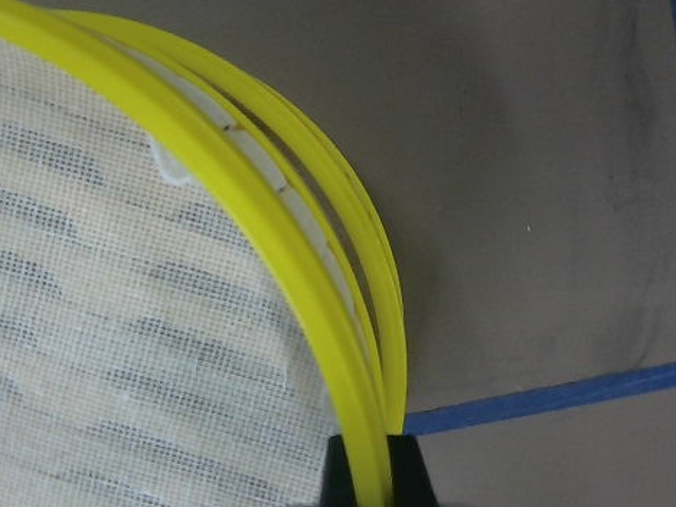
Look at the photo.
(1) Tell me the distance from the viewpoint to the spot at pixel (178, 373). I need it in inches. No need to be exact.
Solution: The spot at pixel (178, 373) sits about 6 in away.
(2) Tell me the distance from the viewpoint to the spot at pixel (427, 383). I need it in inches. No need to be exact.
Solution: The spot at pixel (427, 383) sits about 10 in away.
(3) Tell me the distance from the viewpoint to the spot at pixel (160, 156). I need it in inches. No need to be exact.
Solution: The spot at pixel (160, 156) sits about 6 in away.
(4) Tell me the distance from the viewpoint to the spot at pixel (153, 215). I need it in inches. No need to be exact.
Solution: The spot at pixel (153, 215) sits about 6 in away.
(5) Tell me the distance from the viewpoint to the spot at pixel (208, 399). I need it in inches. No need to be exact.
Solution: The spot at pixel (208, 399) sits about 6 in away.
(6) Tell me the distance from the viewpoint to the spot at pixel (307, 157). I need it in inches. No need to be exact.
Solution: The spot at pixel (307, 157) sits about 7 in away.
